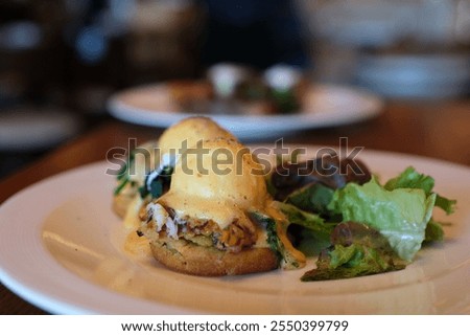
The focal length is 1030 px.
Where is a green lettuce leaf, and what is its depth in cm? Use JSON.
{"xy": [388, 213], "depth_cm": 62.3}
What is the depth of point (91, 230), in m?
0.642
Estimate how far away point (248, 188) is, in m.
0.605
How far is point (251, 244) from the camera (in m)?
0.592
